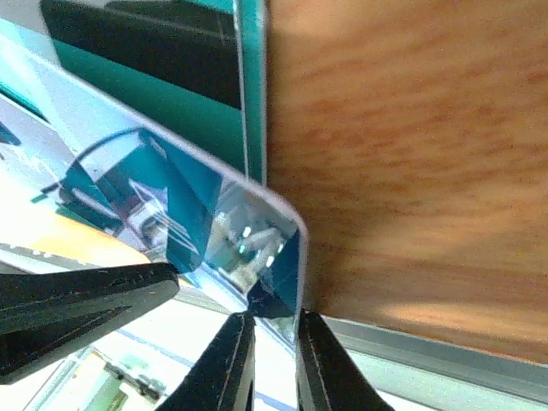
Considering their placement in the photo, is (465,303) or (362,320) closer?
(465,303)

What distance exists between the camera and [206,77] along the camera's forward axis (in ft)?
0.16

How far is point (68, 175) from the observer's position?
10.6 cm

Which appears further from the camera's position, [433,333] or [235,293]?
[235,293]

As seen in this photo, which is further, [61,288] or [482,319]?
[61,288]

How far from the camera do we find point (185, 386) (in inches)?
2.40

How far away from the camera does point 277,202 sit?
6.3 centimetres

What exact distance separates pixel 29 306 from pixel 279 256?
0.06 m

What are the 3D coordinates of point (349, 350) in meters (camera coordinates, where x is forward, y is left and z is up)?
(0.118, -0.022, -0.043)

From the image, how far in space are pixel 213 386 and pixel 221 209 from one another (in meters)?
0.03

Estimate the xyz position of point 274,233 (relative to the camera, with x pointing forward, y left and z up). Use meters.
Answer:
(0.071, 0.000, -0.005)

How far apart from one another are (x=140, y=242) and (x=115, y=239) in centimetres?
1.7

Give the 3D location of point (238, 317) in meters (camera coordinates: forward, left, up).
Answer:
(0.088, 0.008, -0.025)

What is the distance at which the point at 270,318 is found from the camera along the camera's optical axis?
0.10 m

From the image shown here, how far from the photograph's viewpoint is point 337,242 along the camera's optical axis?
6.5 centimetres

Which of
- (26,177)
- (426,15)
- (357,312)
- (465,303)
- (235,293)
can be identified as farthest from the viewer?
(26,177)

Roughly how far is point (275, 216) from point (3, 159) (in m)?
0.11

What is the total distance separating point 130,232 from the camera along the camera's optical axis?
0.383ft

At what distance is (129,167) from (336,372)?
0.06 m

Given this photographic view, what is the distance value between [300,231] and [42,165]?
8.5 centimetres

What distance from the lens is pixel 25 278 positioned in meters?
0.10

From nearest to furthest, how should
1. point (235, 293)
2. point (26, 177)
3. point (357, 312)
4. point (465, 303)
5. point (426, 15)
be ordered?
point (426, 15), point (465, 303), point (357, 312), point (235, 293), point (26, 177)

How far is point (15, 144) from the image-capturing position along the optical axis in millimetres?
109
